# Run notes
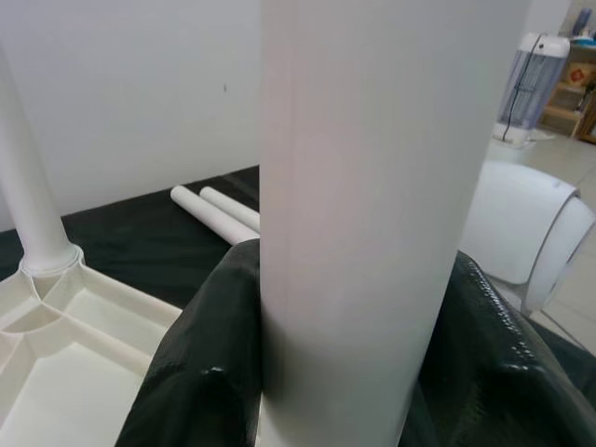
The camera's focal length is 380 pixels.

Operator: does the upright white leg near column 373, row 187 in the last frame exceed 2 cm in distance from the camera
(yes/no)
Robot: yes
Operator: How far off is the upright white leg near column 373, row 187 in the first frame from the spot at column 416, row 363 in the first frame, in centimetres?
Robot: 3.6
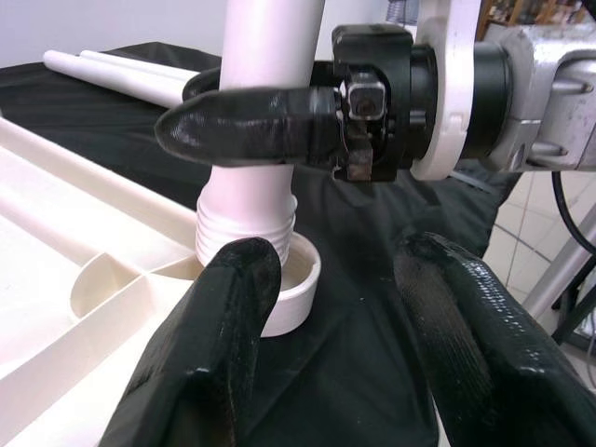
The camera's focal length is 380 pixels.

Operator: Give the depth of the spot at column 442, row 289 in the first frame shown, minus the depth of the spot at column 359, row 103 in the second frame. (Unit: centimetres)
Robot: -6.8
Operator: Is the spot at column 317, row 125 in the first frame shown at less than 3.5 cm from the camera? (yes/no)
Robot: no
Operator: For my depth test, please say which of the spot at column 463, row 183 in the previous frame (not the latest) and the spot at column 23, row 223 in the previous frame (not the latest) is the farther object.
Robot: spot at column 23, row 223 in the previous frame (not the latest)
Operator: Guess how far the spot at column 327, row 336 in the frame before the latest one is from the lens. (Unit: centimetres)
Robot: 6.1
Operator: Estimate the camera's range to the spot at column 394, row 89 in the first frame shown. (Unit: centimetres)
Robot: 5.0
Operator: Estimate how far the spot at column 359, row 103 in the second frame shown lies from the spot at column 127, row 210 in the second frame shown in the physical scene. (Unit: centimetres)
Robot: 16.8
